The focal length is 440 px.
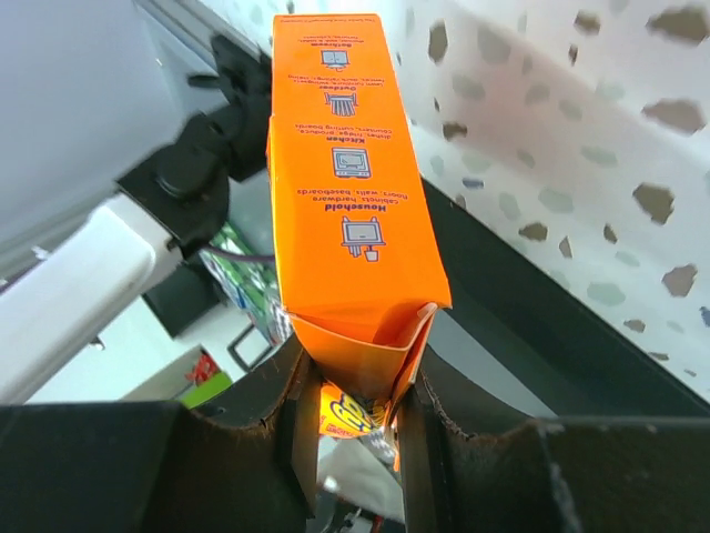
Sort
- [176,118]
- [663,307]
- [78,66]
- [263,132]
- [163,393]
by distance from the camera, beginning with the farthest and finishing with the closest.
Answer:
[163,393], [176,118], [78,66], [263,132], [663,307]

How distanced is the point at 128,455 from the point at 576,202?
224 mm

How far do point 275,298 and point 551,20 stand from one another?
0.525 meters

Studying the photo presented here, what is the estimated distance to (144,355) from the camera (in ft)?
7.179

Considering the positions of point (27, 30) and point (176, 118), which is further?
point (176, 118)

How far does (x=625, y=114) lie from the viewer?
6.77 inches

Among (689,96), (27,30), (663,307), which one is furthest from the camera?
(27,30)

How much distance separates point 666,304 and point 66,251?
352 mm

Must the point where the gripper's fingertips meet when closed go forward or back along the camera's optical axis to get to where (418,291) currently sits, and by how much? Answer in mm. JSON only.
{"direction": "back", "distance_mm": 56}

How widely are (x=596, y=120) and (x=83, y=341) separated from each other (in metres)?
0.322

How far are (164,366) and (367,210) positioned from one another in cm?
232.6

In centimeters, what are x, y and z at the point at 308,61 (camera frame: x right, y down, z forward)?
(-1.7, -6.6, 13.6)

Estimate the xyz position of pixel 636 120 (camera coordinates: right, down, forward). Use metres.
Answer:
(0.107, -0.060, 0.170)

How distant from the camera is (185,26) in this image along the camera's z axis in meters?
0.439

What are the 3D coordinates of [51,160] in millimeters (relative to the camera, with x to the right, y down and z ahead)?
(-400, -144, 552)

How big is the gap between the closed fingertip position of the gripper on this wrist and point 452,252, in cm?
18.0

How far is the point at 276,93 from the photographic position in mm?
127

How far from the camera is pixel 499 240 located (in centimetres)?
27.2

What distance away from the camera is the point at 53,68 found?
0.492m

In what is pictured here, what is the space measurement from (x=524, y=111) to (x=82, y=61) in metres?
0.537

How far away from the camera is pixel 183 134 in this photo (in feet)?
1.048

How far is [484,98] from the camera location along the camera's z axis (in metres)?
0.219

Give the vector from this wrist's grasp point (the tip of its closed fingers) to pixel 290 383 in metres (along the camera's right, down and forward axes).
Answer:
(-0.014, 0.005, -0.061)

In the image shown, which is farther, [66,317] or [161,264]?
[161,264]

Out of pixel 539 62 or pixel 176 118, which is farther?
pixel 176 118

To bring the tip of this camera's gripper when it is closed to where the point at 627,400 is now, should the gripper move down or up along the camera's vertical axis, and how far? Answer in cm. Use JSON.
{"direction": "down", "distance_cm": 5.9}

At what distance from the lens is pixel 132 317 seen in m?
2.307
